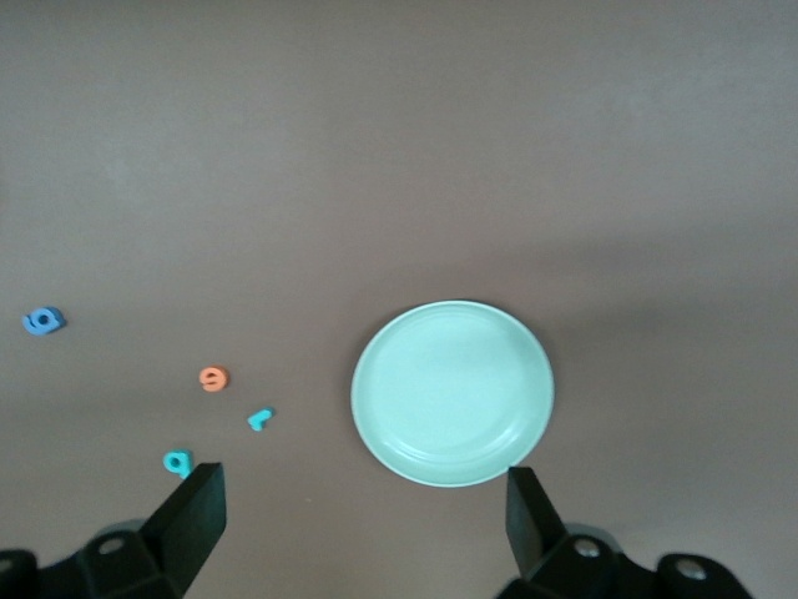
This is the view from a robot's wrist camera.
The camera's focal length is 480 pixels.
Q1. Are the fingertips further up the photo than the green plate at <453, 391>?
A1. No.

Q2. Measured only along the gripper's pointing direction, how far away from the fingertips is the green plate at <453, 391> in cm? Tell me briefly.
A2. Around 32.8 centimetres to go.

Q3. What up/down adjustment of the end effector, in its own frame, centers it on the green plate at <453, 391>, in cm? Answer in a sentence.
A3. Go 7.1 centimetres down.

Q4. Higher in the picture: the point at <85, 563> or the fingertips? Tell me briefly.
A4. The fingertips are higher in the picture.

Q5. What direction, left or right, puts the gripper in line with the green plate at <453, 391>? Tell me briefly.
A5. From what I can see, right.

